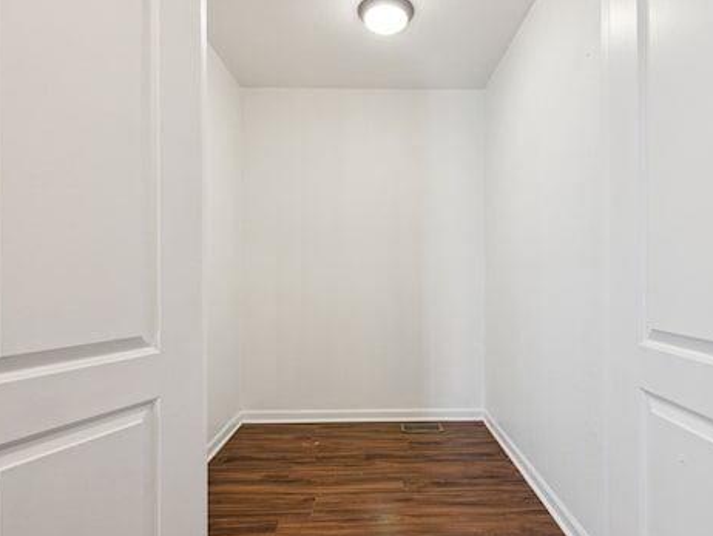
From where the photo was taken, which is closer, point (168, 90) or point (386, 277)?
point (168, 90)

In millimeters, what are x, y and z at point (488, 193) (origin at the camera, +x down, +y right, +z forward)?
(-532, 967, 3310)

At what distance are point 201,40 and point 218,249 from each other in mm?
1859

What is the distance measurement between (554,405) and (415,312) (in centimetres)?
151

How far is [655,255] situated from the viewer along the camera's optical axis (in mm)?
1022

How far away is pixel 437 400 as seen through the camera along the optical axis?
132 inches

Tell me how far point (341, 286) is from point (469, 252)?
1.00 metres

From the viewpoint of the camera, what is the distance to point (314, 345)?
3.43m

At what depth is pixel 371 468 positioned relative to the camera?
2.50 meters

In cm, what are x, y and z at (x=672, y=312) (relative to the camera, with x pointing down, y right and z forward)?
(10, 70, 96)

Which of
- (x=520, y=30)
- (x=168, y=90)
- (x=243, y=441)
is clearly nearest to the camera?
(x=168, y=90)

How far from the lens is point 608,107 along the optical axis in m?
1.24

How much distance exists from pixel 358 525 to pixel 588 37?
2.15 metres

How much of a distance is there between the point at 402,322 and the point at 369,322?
24 cm

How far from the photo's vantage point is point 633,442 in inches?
42.9

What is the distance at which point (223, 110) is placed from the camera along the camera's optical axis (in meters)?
3.10

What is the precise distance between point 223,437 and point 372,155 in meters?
2.22

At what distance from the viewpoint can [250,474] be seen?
2.50 m

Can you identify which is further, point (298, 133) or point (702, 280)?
point (298, 133)

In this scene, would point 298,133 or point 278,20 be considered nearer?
point 278,20

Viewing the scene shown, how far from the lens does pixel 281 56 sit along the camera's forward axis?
3.00 m

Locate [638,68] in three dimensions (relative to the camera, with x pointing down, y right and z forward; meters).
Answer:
(-0.48, 0.69, 1.10)

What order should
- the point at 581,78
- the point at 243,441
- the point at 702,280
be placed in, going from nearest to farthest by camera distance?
the point at 702,280 → the point at 581,78 → the point at 243,441
